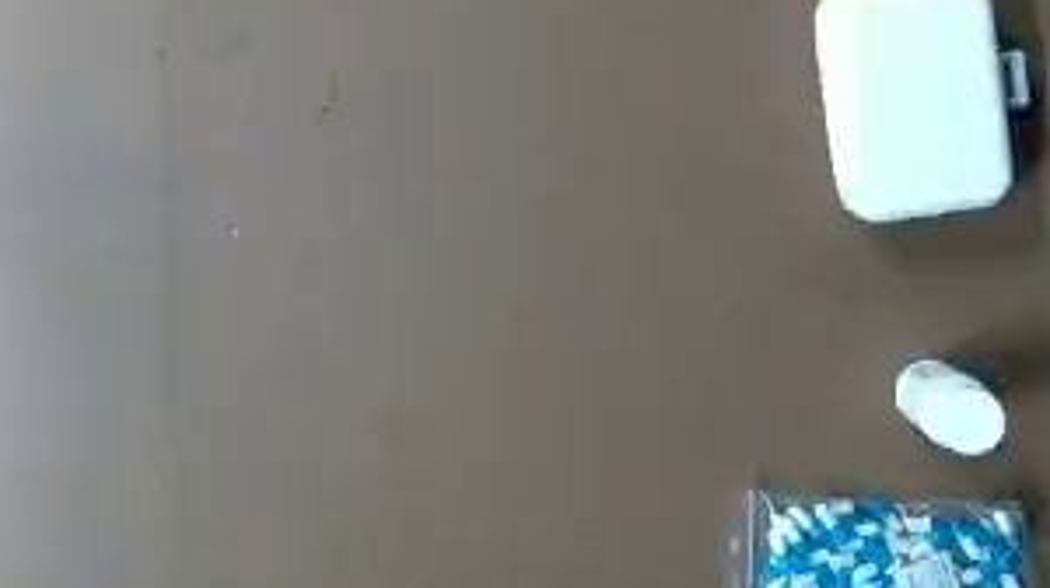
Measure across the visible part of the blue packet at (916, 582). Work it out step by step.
Real size ≈ 13.4 cm
Edge pixels: (747, 579), (1030, 585)
Size in pixels = sqrt((1030 - 747)^2 + (585 - 579)^2) = 283 px
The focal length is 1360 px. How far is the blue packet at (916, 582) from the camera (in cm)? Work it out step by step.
Distance = focal length * real size / size in pixels = 1360 * 13.4 / 283 = 64.4 cm
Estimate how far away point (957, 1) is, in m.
0.603
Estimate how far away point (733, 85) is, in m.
0.643
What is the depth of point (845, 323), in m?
0.650
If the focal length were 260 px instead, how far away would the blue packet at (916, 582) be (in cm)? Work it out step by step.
Distance = focal length * real size / size in pixels = 260 * 13.4 / 283 = 12.3 cm
